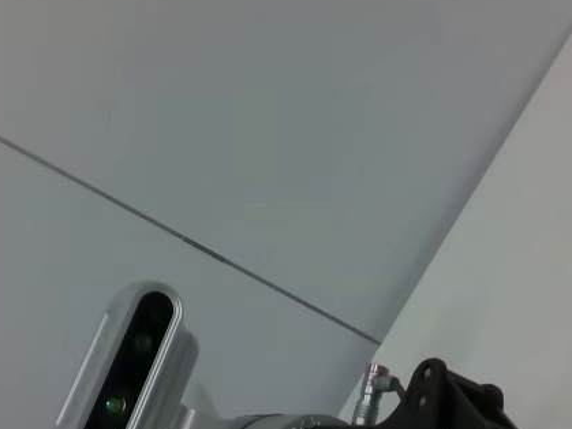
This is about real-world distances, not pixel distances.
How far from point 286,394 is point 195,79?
1.045ft

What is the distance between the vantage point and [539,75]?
2.675 feet

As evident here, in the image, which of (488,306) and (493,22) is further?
(493,22)

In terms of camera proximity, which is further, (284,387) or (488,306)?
(284,387)

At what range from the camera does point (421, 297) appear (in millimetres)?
766

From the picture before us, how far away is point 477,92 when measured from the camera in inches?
31.83

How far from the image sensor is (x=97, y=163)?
73.5 cm

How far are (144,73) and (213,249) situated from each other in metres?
0.173

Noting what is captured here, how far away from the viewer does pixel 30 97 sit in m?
0.712

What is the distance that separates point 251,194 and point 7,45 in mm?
249

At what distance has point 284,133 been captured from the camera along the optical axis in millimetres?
771

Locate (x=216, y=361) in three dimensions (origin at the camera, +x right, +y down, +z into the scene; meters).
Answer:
(-0.067, 0.142, 0.794)

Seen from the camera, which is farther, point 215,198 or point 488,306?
point 215,198

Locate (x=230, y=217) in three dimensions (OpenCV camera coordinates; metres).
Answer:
(-0.052, 0.003, 0.773)

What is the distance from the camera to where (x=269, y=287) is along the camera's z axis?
0.796 metres

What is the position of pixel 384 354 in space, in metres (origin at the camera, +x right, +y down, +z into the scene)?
(0.091, 0.130, 0.770)

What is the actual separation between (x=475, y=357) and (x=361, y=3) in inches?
13.23

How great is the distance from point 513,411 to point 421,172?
0.300 m

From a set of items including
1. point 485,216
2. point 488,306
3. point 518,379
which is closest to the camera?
point 518,379

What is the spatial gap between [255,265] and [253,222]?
4.3cm

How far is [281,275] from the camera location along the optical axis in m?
0.795

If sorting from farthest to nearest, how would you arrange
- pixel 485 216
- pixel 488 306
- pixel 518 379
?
pixel 485 216
pixel 488 306
pixel 518 379

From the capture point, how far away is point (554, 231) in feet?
2.090
